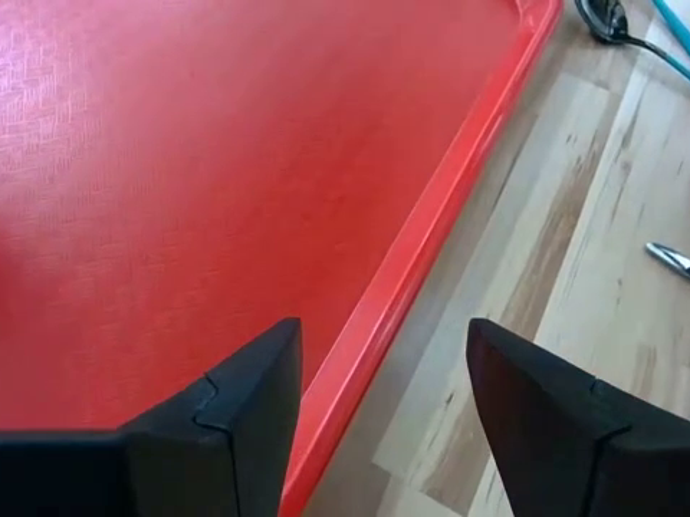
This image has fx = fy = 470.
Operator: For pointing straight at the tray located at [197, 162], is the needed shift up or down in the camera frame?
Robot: Up
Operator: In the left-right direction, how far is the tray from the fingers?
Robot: Left: 9.3 cm
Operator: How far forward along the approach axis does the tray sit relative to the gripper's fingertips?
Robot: About 15.9 cm
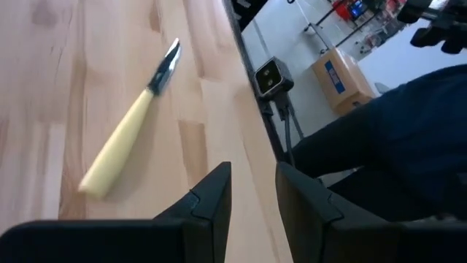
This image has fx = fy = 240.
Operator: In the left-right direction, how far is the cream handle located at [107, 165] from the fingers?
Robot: Left: 10.1 cm
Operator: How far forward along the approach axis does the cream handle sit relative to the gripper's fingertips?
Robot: About 5.3 cm
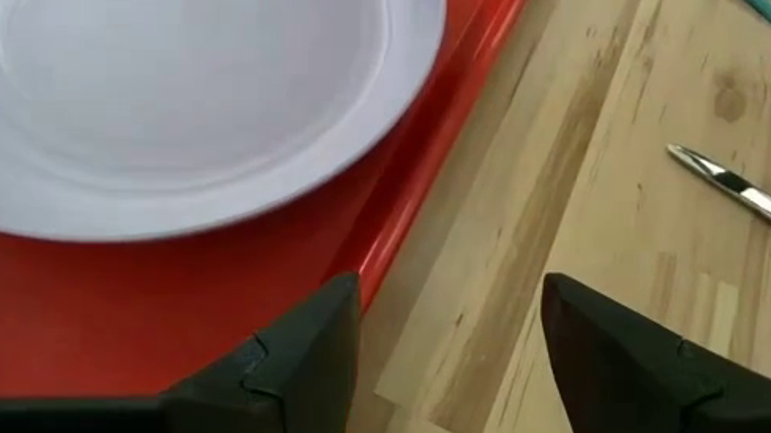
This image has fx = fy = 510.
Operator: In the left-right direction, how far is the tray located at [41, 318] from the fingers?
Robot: Left: 14.5 cm
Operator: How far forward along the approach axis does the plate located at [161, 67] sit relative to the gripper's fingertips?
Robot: About 14.3 cm
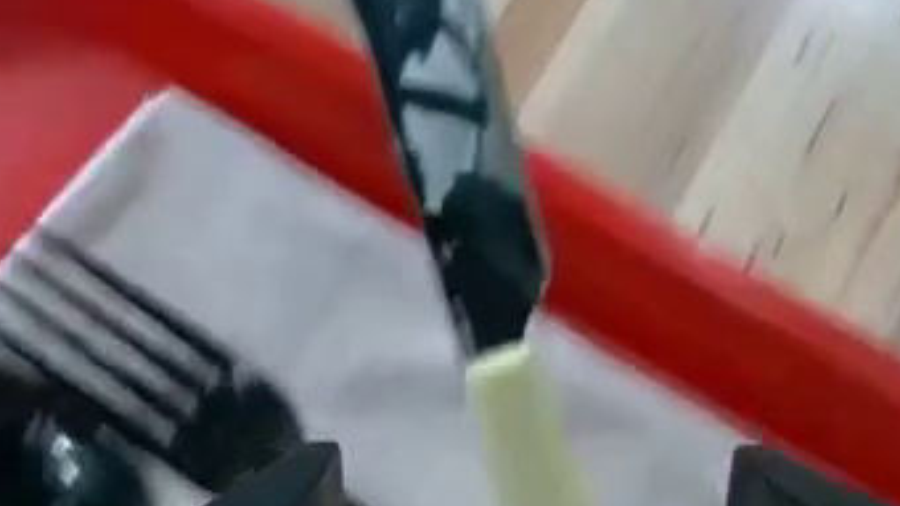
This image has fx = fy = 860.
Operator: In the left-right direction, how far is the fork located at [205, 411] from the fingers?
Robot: Left: 6.4 cm
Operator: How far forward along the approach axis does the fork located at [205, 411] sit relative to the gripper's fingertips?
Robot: About 6.0 cm
